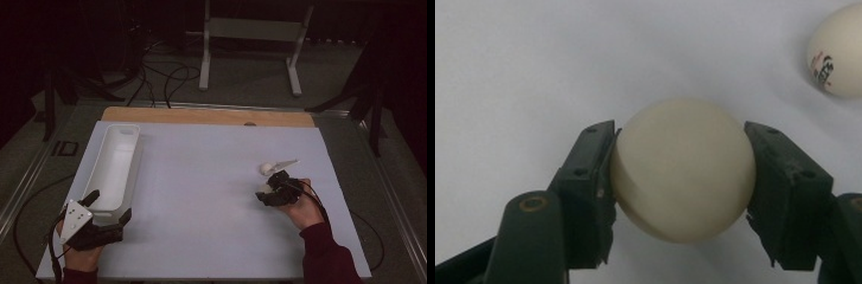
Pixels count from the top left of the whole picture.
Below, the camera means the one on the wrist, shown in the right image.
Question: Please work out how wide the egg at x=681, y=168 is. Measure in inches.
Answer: In reality, the egg at x=681, y=168 is 1.5in wide.

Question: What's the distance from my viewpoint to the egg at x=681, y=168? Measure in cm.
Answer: The egg at x=681, y=168 appears at a camera distance of 8.1cm.

